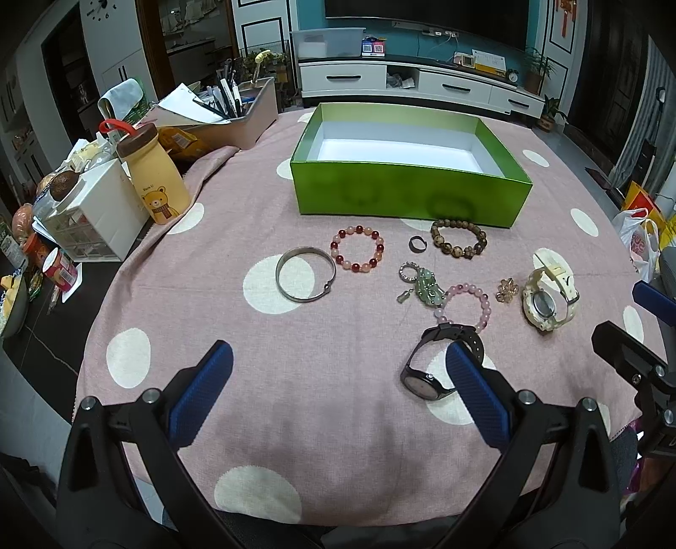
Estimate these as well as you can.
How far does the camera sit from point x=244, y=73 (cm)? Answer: about 141.5 cm
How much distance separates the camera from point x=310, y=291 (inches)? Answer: about 9.6 in
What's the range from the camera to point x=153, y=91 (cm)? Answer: about 153.7 cm
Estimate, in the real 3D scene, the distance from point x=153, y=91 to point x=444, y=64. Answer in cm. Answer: about 253.6 cm
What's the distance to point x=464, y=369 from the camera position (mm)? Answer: about 90 mm
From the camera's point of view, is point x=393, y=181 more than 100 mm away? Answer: yes
